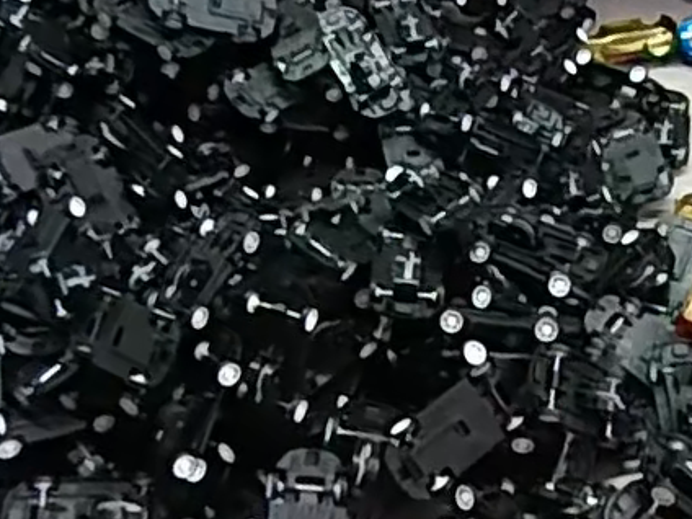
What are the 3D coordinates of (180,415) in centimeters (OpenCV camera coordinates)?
(-6.5, 6.1, 39.8)

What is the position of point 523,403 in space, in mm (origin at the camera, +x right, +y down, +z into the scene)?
(72, 58, 388)

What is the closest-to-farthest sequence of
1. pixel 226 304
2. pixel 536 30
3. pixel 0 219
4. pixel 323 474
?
pixel 323 474
pixel 226 304
pixel 0 219
pixel 536 30

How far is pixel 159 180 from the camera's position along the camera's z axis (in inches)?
19.30

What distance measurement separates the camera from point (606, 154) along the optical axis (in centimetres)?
50.3

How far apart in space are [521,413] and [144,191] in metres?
0.221

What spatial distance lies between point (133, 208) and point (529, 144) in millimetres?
206

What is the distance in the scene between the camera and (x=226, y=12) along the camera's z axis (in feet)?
1.619

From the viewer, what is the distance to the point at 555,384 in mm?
386

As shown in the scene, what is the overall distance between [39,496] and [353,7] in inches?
11.41

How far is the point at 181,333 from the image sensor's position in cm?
40.1

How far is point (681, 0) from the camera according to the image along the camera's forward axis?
0.601 m

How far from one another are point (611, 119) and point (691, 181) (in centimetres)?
5.7

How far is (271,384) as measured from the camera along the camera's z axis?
39.5 centimetres

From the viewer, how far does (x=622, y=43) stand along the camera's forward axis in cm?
57.3

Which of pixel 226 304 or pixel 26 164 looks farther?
pixel 26 164

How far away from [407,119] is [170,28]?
12.9 centimetres

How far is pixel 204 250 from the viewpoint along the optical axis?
16.70 inches

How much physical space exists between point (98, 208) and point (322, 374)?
155 mm

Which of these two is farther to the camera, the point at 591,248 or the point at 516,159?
the point at 516,159

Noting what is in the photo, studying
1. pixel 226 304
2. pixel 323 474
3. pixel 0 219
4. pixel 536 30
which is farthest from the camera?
pixel 536 30

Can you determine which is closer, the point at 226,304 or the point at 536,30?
the point at 226,304

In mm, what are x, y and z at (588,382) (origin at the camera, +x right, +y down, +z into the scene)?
(101, 51, 395)
